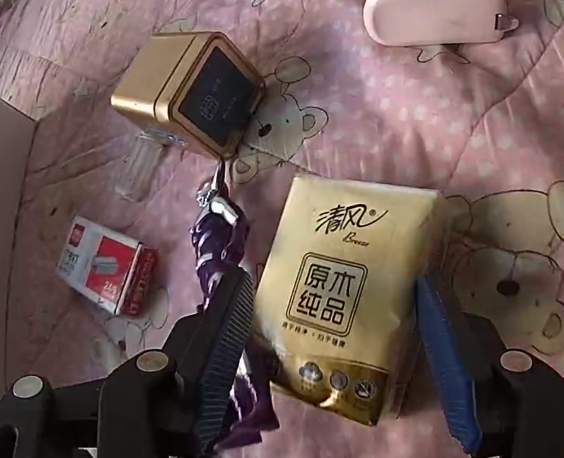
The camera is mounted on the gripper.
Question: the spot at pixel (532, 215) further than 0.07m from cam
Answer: Yes

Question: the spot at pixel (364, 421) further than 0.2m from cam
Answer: No

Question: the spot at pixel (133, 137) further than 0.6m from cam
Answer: No

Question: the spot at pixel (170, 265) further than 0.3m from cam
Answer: No

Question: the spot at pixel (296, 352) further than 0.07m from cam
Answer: Yes

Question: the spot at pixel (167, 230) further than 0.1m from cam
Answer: Yes

